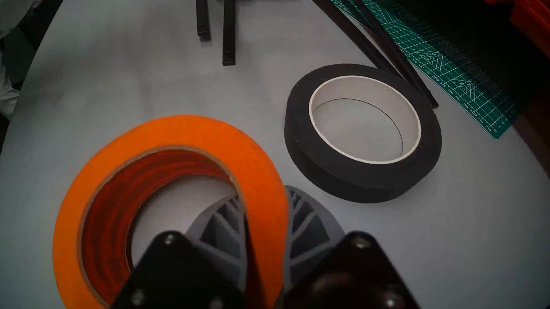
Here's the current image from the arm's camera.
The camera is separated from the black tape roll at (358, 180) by 5.2 inches.
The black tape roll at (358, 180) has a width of 4.1 inches.
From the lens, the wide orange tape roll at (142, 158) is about 4.7 inches away.
